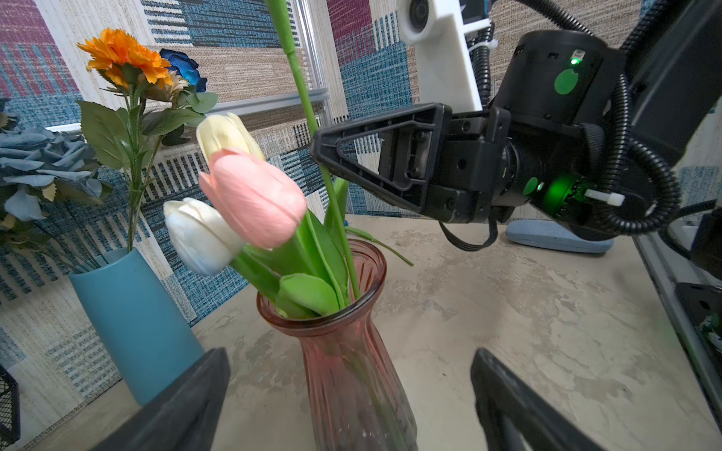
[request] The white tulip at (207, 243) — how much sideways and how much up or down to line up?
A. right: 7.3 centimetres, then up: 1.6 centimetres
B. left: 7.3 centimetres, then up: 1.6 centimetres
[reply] B
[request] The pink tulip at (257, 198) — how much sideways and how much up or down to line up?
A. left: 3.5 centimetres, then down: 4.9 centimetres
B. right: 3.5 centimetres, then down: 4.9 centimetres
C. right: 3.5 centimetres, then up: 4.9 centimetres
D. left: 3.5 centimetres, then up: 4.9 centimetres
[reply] D
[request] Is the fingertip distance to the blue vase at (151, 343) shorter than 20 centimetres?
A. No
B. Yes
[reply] A
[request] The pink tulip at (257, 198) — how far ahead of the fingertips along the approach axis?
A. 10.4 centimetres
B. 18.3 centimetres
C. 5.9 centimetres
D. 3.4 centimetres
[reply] D
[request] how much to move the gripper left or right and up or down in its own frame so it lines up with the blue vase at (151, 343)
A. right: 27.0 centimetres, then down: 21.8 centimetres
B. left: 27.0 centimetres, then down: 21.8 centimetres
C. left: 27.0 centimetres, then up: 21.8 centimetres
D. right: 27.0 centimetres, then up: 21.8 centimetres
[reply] B
